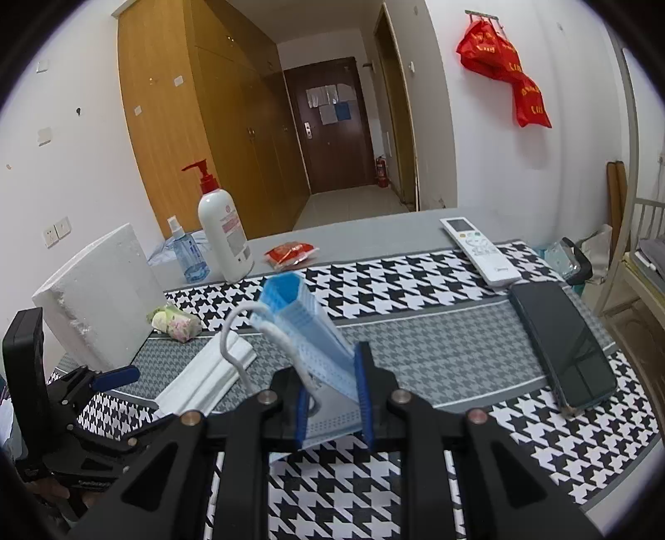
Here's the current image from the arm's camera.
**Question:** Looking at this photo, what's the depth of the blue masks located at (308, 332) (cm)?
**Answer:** 10.6cm

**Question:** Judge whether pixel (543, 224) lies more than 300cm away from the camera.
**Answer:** no

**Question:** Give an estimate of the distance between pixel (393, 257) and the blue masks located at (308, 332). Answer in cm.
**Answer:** 27.6cm

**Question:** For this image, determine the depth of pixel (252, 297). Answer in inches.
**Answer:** 13.5in

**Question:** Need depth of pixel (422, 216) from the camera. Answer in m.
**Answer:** 0.463m

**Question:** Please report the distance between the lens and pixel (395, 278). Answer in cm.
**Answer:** 31.7cm

